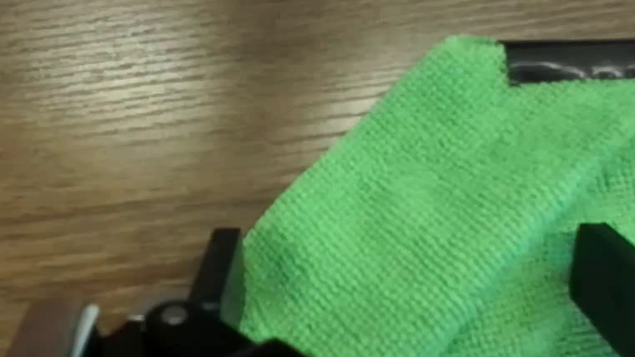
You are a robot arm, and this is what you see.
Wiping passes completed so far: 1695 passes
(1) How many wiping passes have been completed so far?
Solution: 1695 passes have been completed so far.
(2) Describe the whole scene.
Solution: A green, textured cloth covers much of the right side of a brown surface with visible wood grain. A shiny black object shows at the cloth's upper edge, near the top right. Dark gripper parts reach in from the bottom left and the right edge.
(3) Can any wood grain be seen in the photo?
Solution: Yes, it can.
(4) In the actual world, the point at column 106, row 42 is how far from the point at column 577, row 11? Roughly is fine. Don't use digits.
Solution: Fourteen centimetres.
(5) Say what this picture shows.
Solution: A bright green cloth lies on a brown wood-grain surface, with dark gripper parts at the edges of the view.
(6) Report the depth value at the cloth near column 441, row 195. Roughly is fine. Don't use digits.
Solution: Seventeen centimetres.
